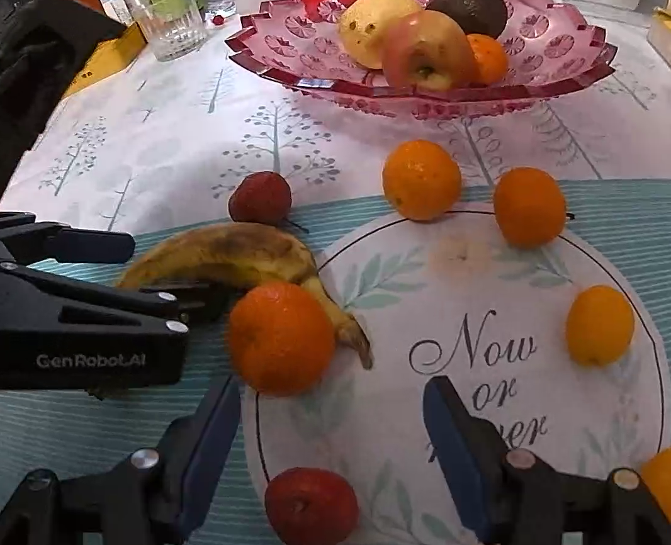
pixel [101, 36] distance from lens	3.0 inches.
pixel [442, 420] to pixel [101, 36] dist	5.6 inches.
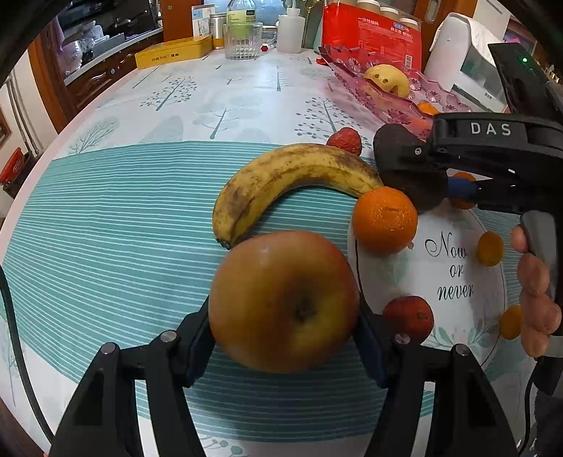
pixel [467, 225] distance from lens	6.9 inches.
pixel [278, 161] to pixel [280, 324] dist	4.2 inches.
